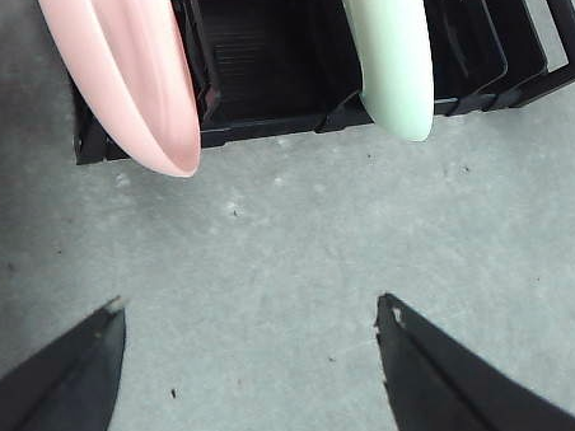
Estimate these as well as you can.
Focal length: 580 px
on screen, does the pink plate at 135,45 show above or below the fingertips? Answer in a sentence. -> The pink plate at 135,45 appears above the fingertips in the image.
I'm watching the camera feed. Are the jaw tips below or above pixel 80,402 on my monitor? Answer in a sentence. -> The jaw tips appear above pixel 80,402 in the picture.
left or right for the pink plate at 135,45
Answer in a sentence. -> With the gripper as reference, the pink plate at 135,45 sits to the left.
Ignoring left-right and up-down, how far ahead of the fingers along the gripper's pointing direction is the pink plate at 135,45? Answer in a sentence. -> To be level with the pink plate at 135,45, the gripper must still advance 0.26 metres.
